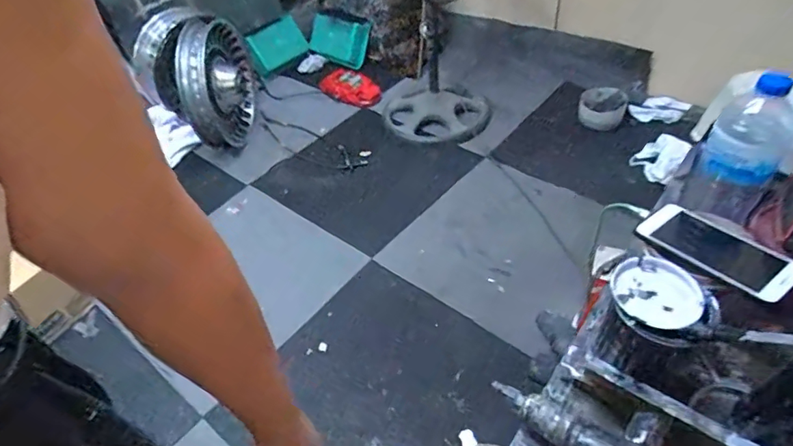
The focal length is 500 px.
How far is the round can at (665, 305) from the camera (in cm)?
52.1
